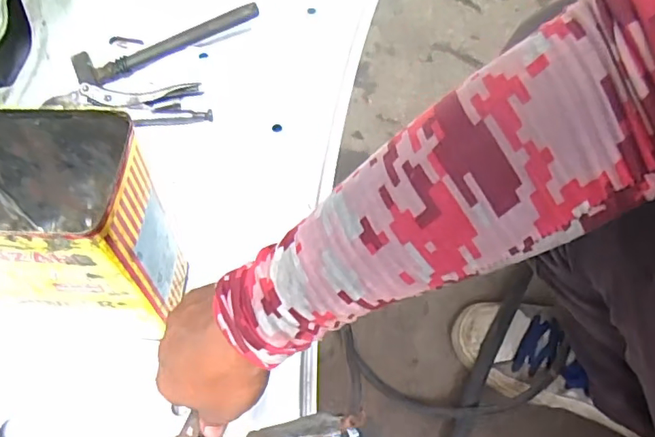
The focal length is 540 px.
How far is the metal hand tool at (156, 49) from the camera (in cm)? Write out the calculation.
Edge pixels: (73, 70), (258, 15)
Actual span across the view ≈ 25.8 cm
Apparent span = √((258 − 73)² + (70 − 15)²) = 193 px
Distance from the camera = focal length × actual span ÷ apparent span = 540 × 25.8 ÷ 193 = 72.2 cm
